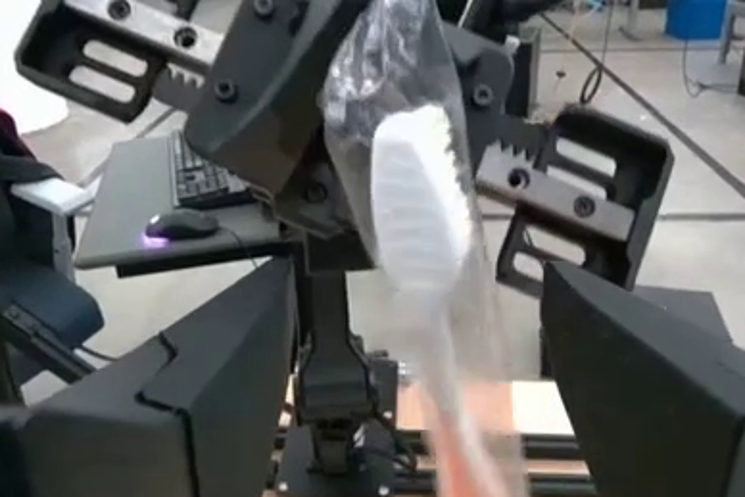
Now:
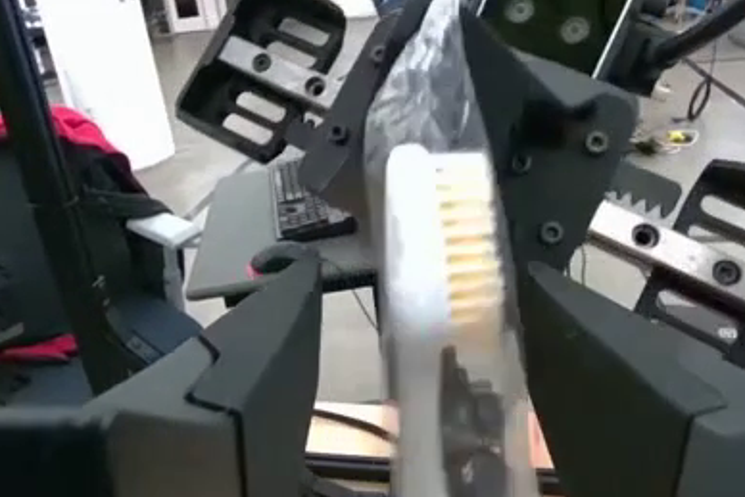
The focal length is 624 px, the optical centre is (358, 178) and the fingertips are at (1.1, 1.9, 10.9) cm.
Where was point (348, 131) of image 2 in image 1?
[236, 88]
